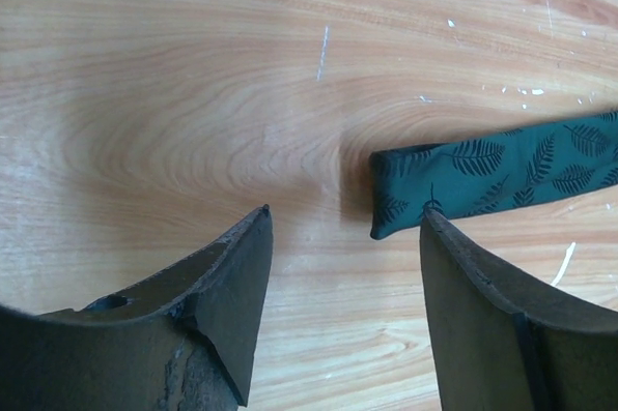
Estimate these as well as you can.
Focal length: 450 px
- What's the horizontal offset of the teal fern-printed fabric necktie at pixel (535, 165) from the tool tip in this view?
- Approximately 9.9 centimeters to the right.
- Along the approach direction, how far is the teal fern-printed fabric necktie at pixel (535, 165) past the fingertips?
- The teal fern-printed fabric necktie at pixel (535, 165): 6.9 centimeters.
